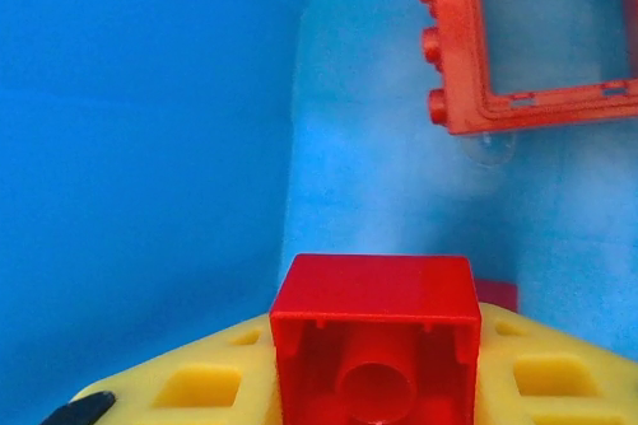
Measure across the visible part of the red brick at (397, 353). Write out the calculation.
Physical size ≈ 2.9 cm
Opposite edges: (276, 353), (478, 353)
Apparent size = 478 - 276 = 202 px
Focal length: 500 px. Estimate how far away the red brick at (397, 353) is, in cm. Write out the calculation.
Depth = focal length * physical size / apparent size = 500 * 2.9 / 202 = 7.2 cm
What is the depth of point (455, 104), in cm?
11.9
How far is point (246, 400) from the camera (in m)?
0.061
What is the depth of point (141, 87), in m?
0.099
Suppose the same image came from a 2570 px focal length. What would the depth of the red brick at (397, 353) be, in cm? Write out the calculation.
Depth = focal length * physical size / apparent size = 2570 * 2.9 / 202 = 36.9 cm
